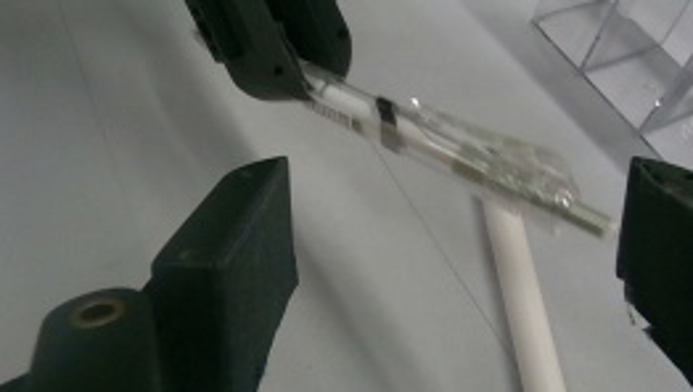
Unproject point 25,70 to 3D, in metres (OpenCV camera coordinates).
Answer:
(-0.127, -0.050, 0.240)

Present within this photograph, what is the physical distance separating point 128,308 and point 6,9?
244 mm

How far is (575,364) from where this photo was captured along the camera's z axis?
0.609 ft

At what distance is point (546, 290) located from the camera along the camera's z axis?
0.20 metres

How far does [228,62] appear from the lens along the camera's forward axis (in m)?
0.15

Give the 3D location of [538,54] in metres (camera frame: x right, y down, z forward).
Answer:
(0.094, -0.069, 0.270)

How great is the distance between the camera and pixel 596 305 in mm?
198

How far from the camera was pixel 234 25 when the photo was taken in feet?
0.48

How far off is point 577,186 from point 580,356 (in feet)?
0.23

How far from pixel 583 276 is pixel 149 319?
175mm

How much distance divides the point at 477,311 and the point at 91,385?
154 mm

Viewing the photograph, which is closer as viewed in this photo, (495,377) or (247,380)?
(247,380)

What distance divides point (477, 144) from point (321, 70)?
49 mm

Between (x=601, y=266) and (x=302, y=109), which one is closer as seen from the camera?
(x=601, y=266)

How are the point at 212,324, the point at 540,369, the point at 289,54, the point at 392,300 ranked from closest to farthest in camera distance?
the point at 212,324, the point at 289,54, the point at 540,369, the point at 392,300

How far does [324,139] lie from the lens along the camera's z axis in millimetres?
231

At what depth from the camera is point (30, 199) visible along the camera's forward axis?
0.21 metres

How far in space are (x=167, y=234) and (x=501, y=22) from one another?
18.9 cm

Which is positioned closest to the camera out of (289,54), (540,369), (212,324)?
(212,324)

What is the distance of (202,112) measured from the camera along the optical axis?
23.4 centimetres

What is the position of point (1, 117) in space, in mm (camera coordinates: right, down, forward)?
(-127, -29, 226)

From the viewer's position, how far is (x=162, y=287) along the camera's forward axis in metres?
0.07

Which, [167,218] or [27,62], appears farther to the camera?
[27,62]
